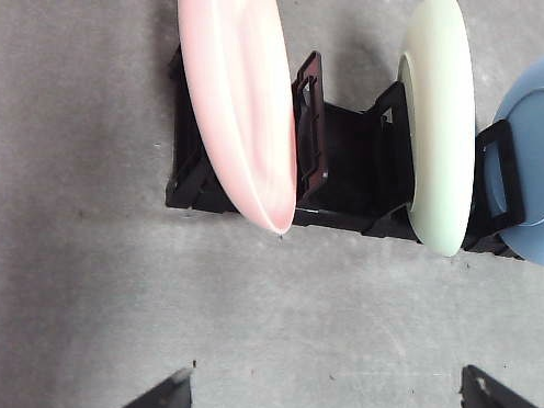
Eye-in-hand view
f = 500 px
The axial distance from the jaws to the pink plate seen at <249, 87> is 26 centimeters.
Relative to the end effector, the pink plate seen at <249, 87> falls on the left.
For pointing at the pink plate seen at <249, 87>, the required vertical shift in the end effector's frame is up.
